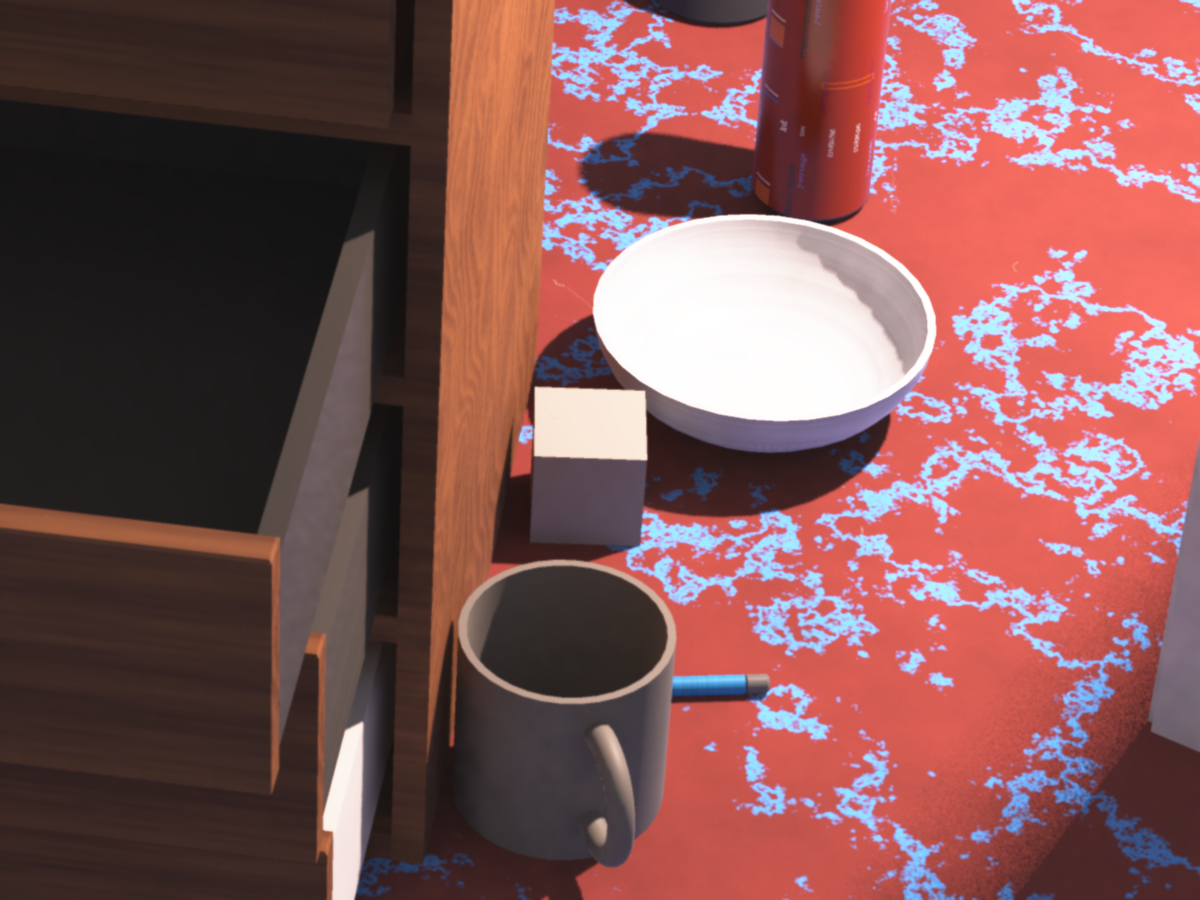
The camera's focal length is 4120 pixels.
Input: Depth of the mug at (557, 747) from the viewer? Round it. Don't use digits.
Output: One hundred forty-seven centimetres.
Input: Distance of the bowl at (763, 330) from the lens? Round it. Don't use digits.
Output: One hundred seventy-five centimetres.
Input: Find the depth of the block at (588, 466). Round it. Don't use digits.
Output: One hundred sixty-two centimetres.
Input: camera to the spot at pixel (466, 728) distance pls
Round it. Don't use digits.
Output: One hundred forty-nine centimetres.
